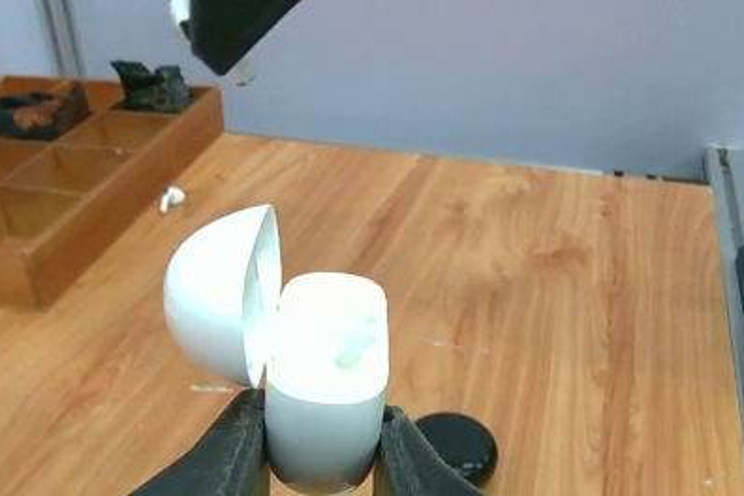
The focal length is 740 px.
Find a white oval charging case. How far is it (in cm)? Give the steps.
Position in the image: (310, 335)
Opposite edges: (211, 225), (376, 444)
Size in pixels = √((376 − 211)² + (444 − 225)²) = 274 px
Real size ≈ 4.7 cm
Depth = focal length × real size ÷ size in pixels = 740 × 4.7 ÷ 274 = 12.7 cm
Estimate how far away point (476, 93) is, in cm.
76.1
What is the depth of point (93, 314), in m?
0.510
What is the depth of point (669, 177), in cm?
74.0
